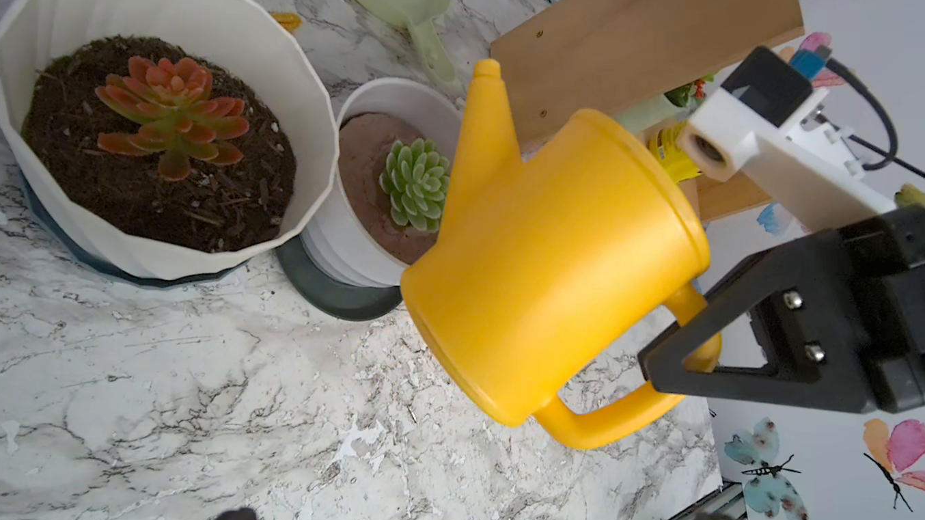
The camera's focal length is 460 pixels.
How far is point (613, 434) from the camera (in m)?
0.212
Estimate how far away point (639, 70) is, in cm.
43.6
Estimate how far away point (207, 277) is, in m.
0.310
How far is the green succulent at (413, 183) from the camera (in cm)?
30.0
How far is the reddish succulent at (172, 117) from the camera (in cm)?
22.4
